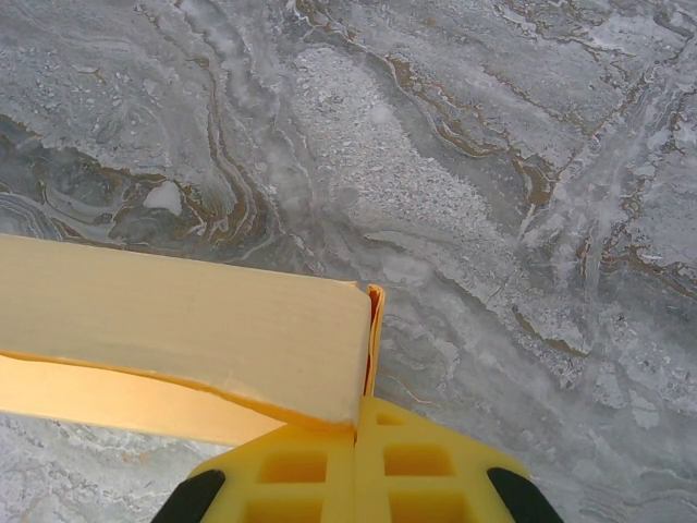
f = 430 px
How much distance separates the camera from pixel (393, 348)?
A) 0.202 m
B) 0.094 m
A
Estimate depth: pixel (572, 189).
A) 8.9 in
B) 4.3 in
A
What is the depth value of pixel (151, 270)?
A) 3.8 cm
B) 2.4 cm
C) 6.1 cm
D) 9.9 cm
D
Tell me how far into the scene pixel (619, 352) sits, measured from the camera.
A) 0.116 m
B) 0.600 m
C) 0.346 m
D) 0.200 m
D
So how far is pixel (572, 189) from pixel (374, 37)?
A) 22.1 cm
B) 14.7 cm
B
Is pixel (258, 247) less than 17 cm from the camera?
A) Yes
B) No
B
